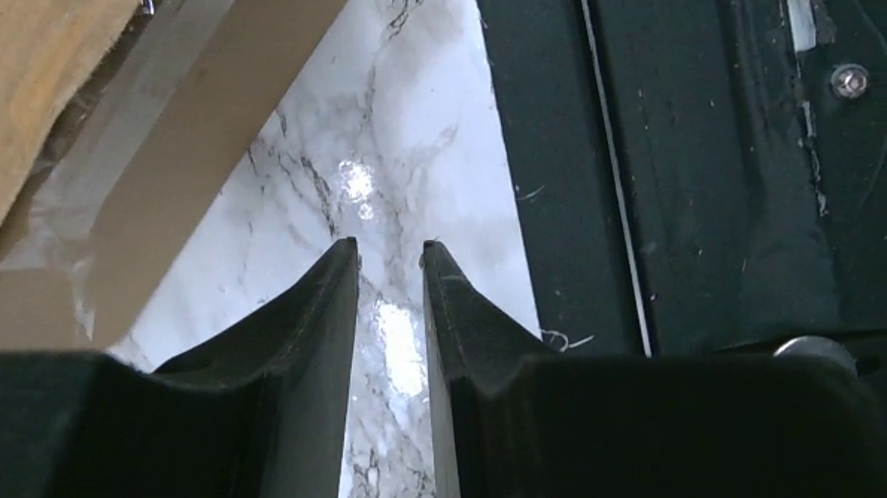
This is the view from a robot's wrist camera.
- Trimming one side off the image so that the small screw at (848, 79) stays in, which side goes, the left or right?
= left
- Nudging the small screw at (848, 79) so it sits further from the image's vertical centre line means moving it which way, left or right?
= right
